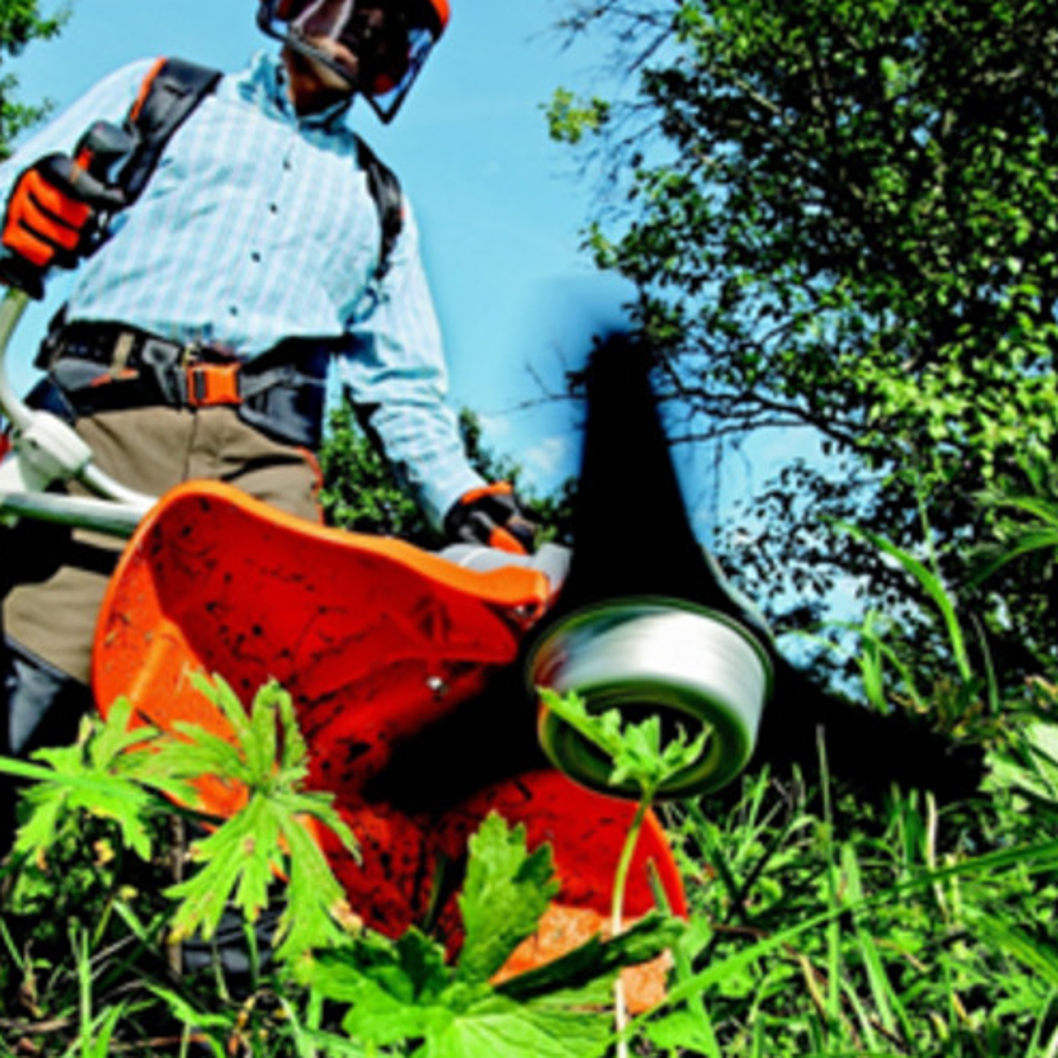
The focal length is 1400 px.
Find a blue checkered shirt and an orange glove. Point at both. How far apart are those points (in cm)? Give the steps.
Blue checkered shirt: pixel (262, 255), depth ≈ 200.2 cm
Orange glove: pixel (43, 223), depth ≈ 171.3 cm
Offset across the image ≈ 25.4 cm
Depth offset = 200.2 − 171.3 = 28.9 cm
Distance = √(offset across the image² + depth offset²) = √(25.4² + 28.9²) = 38.5 cm
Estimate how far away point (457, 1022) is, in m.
0.814
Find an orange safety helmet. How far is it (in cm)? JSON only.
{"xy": [358, 1], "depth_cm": 212.1}
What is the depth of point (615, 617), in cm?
111.9
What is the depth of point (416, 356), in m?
2.163
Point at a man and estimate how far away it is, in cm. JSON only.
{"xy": [204, 339], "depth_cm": 194.0}
